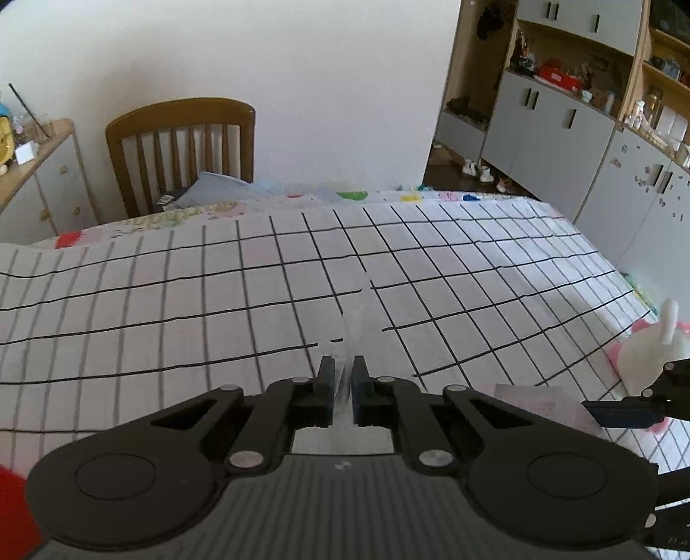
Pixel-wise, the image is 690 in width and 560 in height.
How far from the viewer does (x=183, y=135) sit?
0.78 m

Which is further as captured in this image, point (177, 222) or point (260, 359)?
point (177, 222)

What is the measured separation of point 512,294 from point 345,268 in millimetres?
182

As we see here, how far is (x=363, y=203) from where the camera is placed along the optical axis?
15.90 inches

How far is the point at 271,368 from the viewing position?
0.23 meters

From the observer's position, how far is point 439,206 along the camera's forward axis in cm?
42.6

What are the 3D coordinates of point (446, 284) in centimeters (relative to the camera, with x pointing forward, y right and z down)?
(31.2, 10.5, -0.2)

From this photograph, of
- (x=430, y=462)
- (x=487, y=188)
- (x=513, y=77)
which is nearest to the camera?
(x=430, y=462)

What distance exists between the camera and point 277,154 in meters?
0.99

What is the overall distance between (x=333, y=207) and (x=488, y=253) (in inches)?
7.79

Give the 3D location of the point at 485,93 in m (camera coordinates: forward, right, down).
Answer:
(2.267, 1.267, -1.709)

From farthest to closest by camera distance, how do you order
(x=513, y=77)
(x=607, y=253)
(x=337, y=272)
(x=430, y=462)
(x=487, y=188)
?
(x=487, y=188) → (x=513, y=77) → (x=607, y=253) → (x=337, y=272) → (x=430, y=462)

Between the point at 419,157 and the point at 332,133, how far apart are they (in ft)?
1.32

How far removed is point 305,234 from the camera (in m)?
0.34

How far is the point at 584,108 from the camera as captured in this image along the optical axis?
134.1cm

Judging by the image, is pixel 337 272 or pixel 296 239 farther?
pixel 296 239

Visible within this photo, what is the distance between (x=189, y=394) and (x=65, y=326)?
0.15 m

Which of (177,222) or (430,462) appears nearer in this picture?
(430,462)

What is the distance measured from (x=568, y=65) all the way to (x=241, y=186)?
95.89 inches

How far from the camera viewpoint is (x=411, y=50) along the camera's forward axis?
0.87 metres

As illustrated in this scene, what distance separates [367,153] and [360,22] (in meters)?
0.49

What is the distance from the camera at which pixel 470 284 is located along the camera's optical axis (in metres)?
0.32

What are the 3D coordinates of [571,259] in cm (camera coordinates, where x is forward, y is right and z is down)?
(38.5, 33.6, -4.0)
